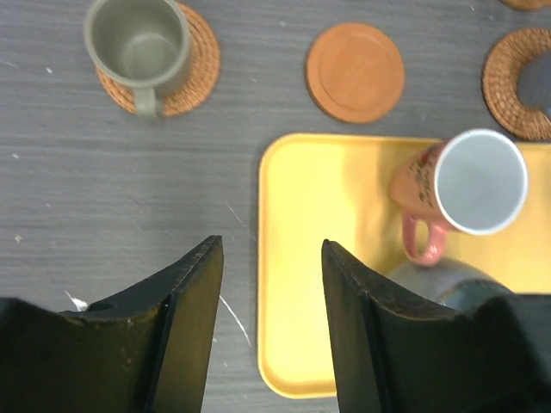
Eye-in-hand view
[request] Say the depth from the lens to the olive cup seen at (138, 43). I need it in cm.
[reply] 26.8 cm.
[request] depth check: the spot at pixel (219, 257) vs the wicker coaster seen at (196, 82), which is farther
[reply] The wicker coaster seen at (196, 82).
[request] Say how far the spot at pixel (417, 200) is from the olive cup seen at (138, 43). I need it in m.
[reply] 0.248 m.
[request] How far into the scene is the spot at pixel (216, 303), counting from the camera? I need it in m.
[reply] 0.134 m.
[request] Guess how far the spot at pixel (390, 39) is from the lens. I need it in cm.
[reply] 30.7 cm.
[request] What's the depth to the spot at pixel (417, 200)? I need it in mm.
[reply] 241 mm.
